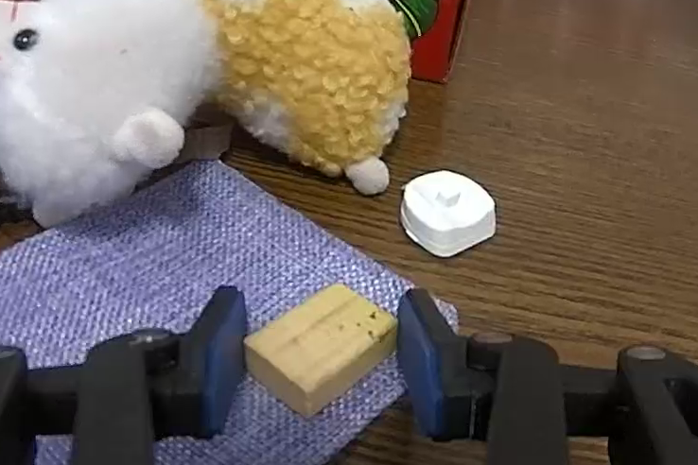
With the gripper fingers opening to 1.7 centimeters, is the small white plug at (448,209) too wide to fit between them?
Yes.

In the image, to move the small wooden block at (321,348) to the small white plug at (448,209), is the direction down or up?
Up.

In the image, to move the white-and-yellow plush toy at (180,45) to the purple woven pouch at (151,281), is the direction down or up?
Down.

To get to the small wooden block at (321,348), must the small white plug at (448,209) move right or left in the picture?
Left.

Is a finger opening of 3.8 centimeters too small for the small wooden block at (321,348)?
No.

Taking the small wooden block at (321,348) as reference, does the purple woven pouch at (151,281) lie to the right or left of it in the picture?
Left.

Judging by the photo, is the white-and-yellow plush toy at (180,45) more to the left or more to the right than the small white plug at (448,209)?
Left.

